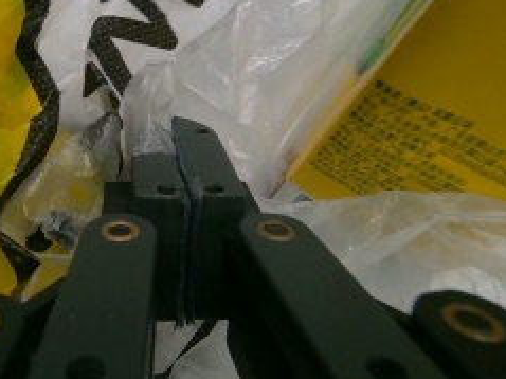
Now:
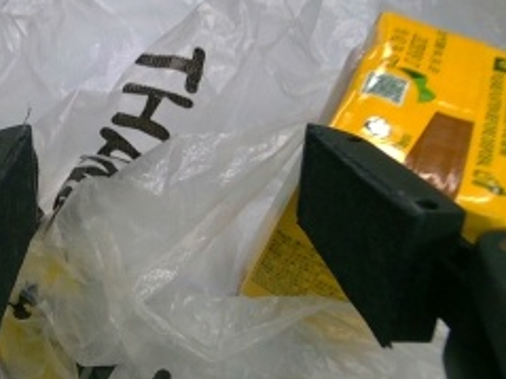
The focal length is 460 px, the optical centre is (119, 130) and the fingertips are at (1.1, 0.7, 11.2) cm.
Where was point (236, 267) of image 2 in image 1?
[279, 148]
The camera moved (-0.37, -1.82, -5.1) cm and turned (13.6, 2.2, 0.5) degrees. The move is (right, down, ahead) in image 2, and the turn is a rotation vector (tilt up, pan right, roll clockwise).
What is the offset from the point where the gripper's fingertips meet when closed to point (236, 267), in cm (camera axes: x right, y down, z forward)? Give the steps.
In image 1: (279, 148)
Lens distortion: small
Corrected for the turn = (279, 148) rotated by (-13.6, -2.2, -0.5) degrees = (266, 258)
Parallax in x = 266 - 236 = 30 px
Pixels from centre = 266 - 119 = 147 px
Depth = (focal length × move right - pixels from centre × move ahead) / parallax = (460 × (-0.37) - 147 × (-5.1)) / 30 = (-170.2 - (-749.7)) / 30 = 579.5 / 30 = 19.3 cm
Right of the camera = (x - centre x) × depth / focal length = (236 - 119) × 19.3 / 460 = 4.9 cm
Down from the camera = (y - centre y) × depth / focal length = (267 - 130) × 19.3 / 460 = 5.7 cm
Offset = (right, down, depth) - fingertips = (4.9, 5.7, 19.3) - (1.1, 0.7, 11.2) = (3.8, 5.0, 8.1) cm
Would closing now pinch that exact spot? no
